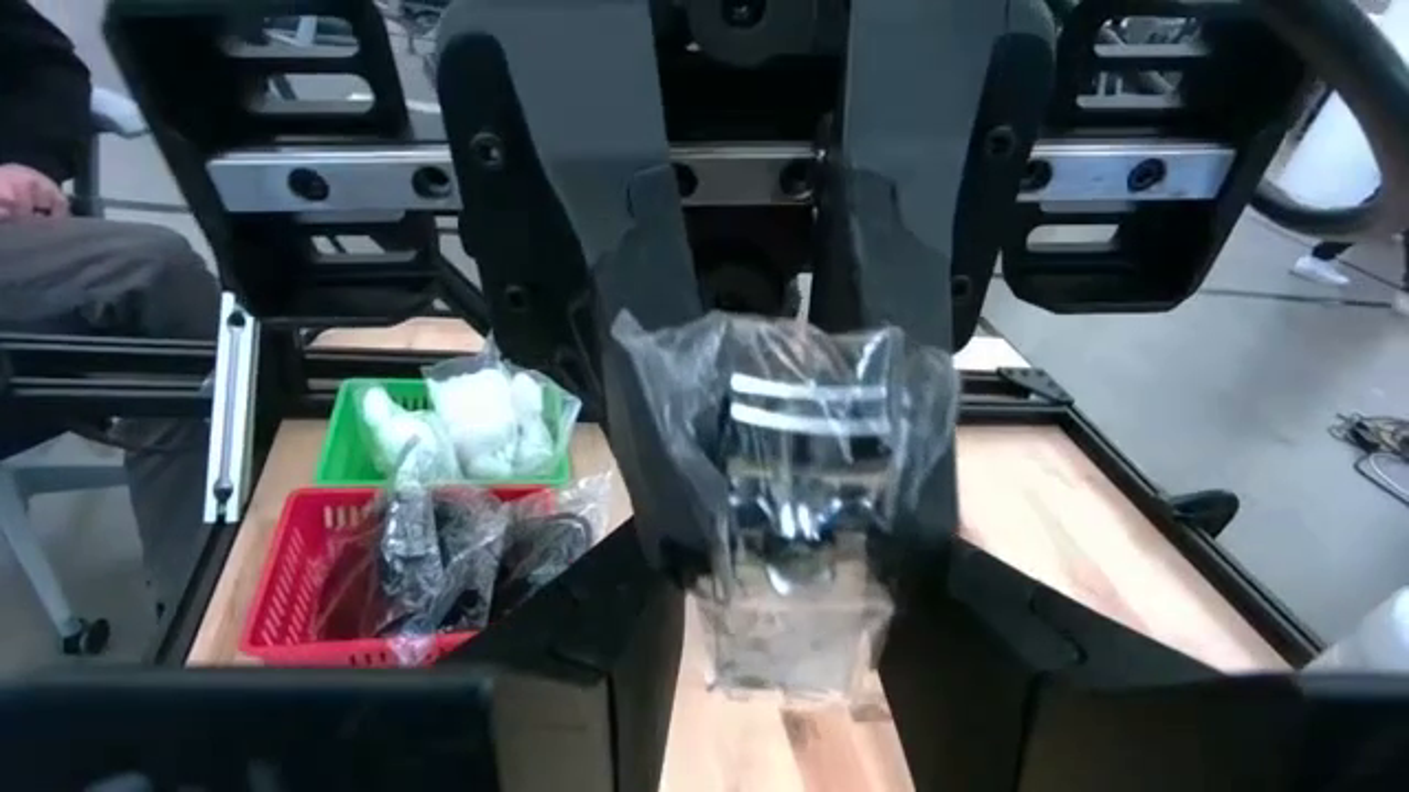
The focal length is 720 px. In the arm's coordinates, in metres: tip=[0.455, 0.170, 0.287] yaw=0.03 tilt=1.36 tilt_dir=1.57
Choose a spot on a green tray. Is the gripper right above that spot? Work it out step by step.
Green tray: at (344, 463)
Where the gripper would land: (776, 521)
Error right in the image: about -0.210 m
Error up in the image: about 0.279 m
Image right, in the arm's axes = (cos(yaw), sin(yaw)) = (cos(0.03), sin(0.03)) = (1.000, 0.030)
Image up, in the arm's axes = (-sin(yaw), cos(yaw)) = (-0.030, 1.000)
Move = error right * image right + error up * image up = -0.210 * (1.000, 0.030) + 0.279 * (-0.030, 1.000) = (-0.218, 0.273) m
Target = tip + move = (0.455, 0.170) + (-0.218, 0.273) = (0.237, 0.443) m
Length of the move = sqrt((-0.218)^2 + 0.273^2) = 0.349 m
Lined up (within 0.02 m)? 0.349 >= 0.02, so no
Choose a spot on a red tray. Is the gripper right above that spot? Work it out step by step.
Red tray: at (280, 641)
Where the gripper would land: (776, 521)
Error right in the image: about -0.192 m
Error up in the image: about 0.157 m (measured parallel to the ground, though from here the point appears below the landing spot)
Image right, in the arm's axes = (cos(yaw), sin(yaw)) = (cos(0.03), sin(0.03)) = (1.000, 0.030)
Image up, in the arm's axes = (-sin(yaw), cos(yaw)) = (-0.030, 1.000)
Move = error right * image right + error up * image up = -0.192 * (1.000, 0.030) + 0.157 * (-0.030, 1.000) = (-0.197, 0.151) m
Target = tip + move = (0.455, 0.170) + (-0.197, 0.151) = (0.258, 0.321) m
Length of the move = sqrt((-0.197)^2 + 0.151^2) = 0.248 m
Lined up (within 0.02 m)? 0.248 >= 0.02, so no
